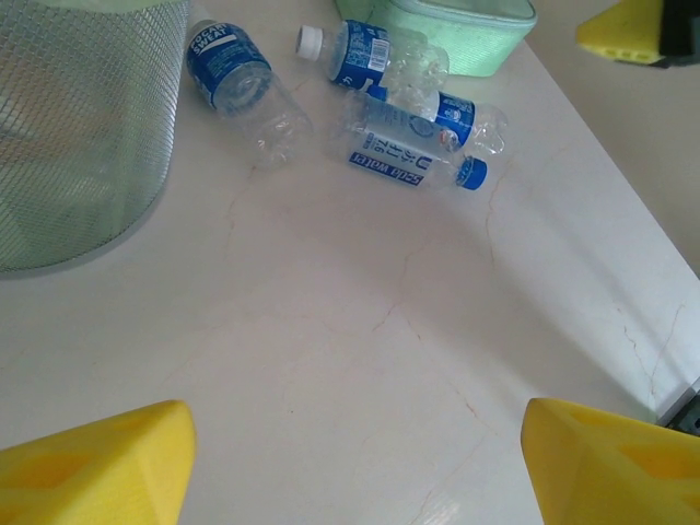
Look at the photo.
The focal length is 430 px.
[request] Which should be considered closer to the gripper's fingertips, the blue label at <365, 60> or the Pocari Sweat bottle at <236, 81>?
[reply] The Pocari Sweat bottle
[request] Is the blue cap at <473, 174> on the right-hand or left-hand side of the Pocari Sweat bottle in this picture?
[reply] Right
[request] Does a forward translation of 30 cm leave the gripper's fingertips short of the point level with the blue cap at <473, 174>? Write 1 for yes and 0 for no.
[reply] 1
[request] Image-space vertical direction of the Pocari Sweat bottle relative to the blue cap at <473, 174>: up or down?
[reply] Up
